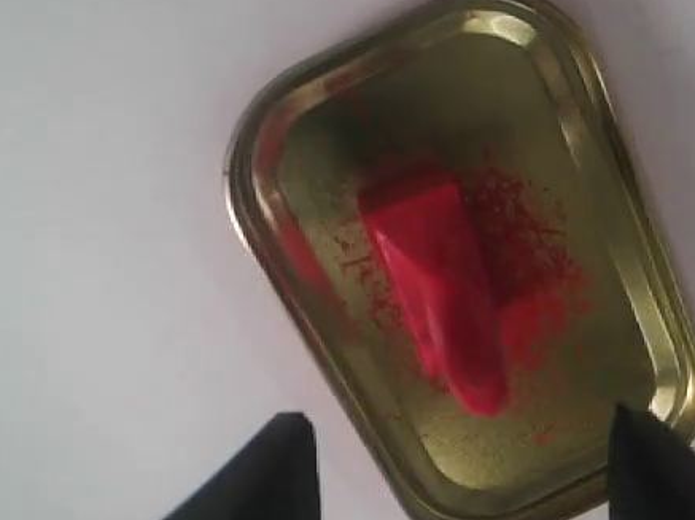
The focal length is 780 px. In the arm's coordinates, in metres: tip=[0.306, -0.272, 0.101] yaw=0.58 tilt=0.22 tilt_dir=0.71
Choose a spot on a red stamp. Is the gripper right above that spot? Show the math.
Red stamp: pixel (434, 291)
Where the gripper would land: (409, 336)
Gap right in the picture ≈ 0.003 m
Gap up in the picture ≈ 0.015 m
Picture right, in the arm's axes = (cos(yaw), sin(yaw)) = (cos(0.58), sin(0.58)) = (0.836, 0.548)
Picture up, in the arm's axes = (-sin(yaw), cos(yaw)) = (-0.548, 0.836)
Move = gap right × picture right + gap up × picture up = 0.003 × (0.836, 0.548) + 0.015 × (-0.548, 0.836) = (-0.006, 0.014) m
Goal = tip + move = (0.306, -0.272) + (-0.006, 0.014) = (0.300, -0.258) m
Length of the move = √((-0.006)² + 0.014²) = 0.015 m
Lined up (within 0.02 m)? 0.015 < 0.02, so yes
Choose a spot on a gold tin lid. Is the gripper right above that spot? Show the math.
Gold tin lid: pixel (613, 215)
Where the gripper would land: (409, 336)
Gap right in the picture ≈ 0.053 m
Gap up in the picture ≈ 0.018 m
Picture right, in the arm's axes = (cos(yaw), sin(yaw)) = (cos(0.58), sin(0.58)) = (0.836, 0.548)
Picture up, in the arm's axes = (-sin(yaw), cos(yaw)) = (-0.548, 0.836)
Move = gap right × picture right + gap up × picture up = 0.053 × (0.836, 0.548) + 0.018 × (-0.548, 0.836) = (0.034, 0.044) m
Goal = tip + move = (0.306, -0.272) + (0.034, 0.044) = (0.340, -0.228) m
Length of the move = √(0.034² + 0.044²) = 0.056 m
Lined up (within 0.02 m)? 0.056 ≥ 0.02, so no
